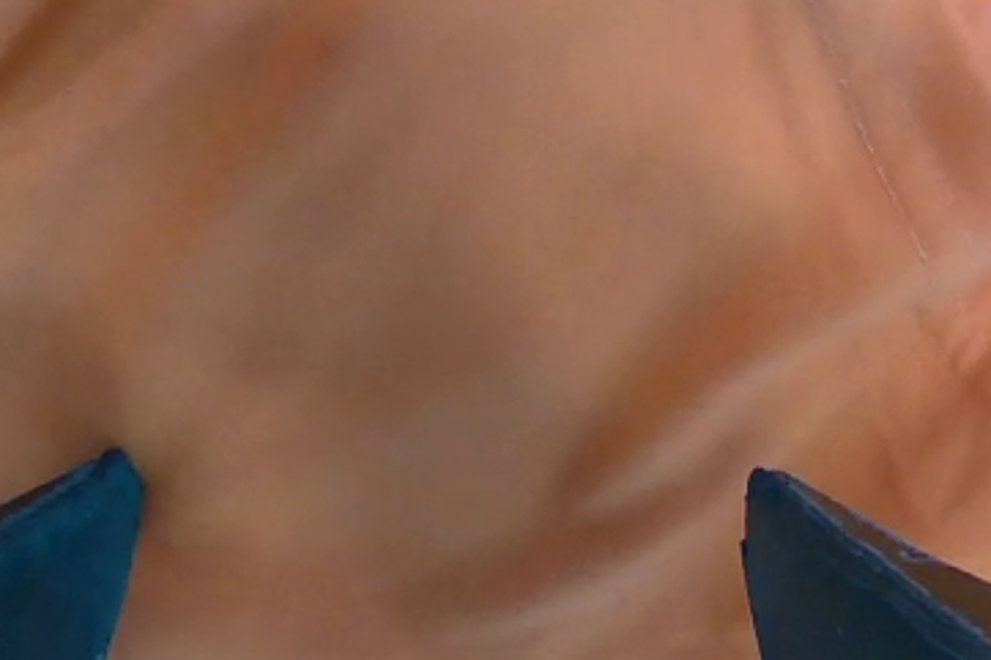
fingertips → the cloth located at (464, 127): 1.9 inches
